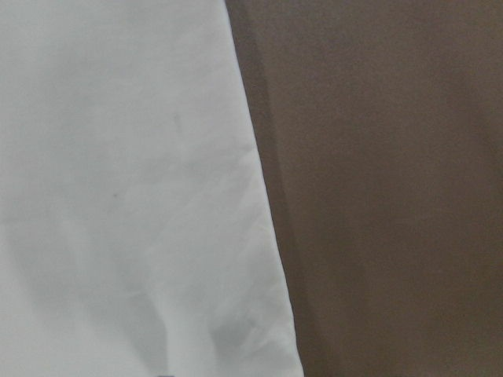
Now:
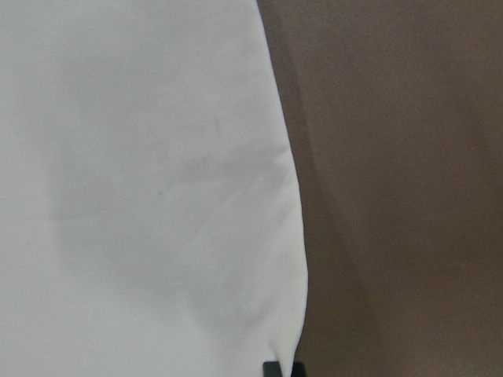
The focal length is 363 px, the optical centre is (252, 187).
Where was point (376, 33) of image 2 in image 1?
[348, 23]
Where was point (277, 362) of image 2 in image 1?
out of view
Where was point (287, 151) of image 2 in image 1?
[253, 150]
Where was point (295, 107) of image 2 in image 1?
[262, 102]
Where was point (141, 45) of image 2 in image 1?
[94, 34]
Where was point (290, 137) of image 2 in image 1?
[256, 135]
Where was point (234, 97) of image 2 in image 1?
[196, 91]
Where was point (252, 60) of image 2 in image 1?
[216, 51]
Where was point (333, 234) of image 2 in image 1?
[302, 239]
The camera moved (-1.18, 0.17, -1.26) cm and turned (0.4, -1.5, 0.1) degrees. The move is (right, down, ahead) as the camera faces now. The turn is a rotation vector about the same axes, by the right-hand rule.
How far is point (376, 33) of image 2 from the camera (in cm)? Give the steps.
Match in image 1: (348, 23)
Lens distortion: small
With the camera's turn undone = (348, 23) rotated by (-0.4, 1.5, -0.1) degrees = (358, 25)
Shift in x = 358 - 376 = -18 px
Pixels from centre = 358 - 252 = 106 px
Depth = (focal length × move right - pixels from centre × move ahead) / shift = (363 × (-1.18) - 106 × (-1.26)) / (-18) = (-428.34 - (-133.56)) / (-18) = -294.78 / (-18) = 16.4 cm
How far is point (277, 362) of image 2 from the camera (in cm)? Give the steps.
Match in image 1: out of view, so can't triangulate
Depth ≈ 15.2 cm
